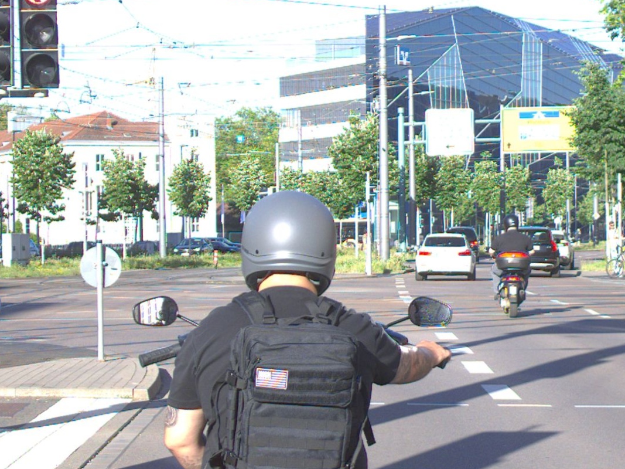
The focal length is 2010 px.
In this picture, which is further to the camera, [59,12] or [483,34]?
[483,34]

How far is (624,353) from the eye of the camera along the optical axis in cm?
2372

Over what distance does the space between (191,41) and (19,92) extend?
3408cm

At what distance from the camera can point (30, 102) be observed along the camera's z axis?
14.1 meters

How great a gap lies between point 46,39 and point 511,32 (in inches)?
1184

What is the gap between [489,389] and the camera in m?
18.7

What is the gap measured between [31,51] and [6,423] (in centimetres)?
259

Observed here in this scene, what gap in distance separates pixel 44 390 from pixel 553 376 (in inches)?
222

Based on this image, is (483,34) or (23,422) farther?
(483,34)

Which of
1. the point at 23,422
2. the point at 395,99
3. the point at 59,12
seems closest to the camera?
the point at 59,12

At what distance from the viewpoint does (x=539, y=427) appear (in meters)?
15.4

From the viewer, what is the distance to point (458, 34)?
43368 millimetres

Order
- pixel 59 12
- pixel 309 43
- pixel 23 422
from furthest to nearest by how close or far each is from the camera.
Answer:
pixel 309 43
pixel 23 422
pixel 59 12

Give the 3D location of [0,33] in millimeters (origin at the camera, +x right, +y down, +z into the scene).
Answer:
(-2141, -1367, 13837)

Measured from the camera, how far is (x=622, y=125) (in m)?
73.7

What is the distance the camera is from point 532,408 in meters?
17.0

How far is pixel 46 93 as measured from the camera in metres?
14.1

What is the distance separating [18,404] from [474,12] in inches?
834

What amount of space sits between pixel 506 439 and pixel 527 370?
670 centimetres

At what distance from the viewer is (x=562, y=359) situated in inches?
883

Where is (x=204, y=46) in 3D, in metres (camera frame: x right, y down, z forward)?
(-2.37, -4.10, 44.13)

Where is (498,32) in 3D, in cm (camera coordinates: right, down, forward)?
(399, -431, 4313)

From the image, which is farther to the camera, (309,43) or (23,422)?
(309,43)
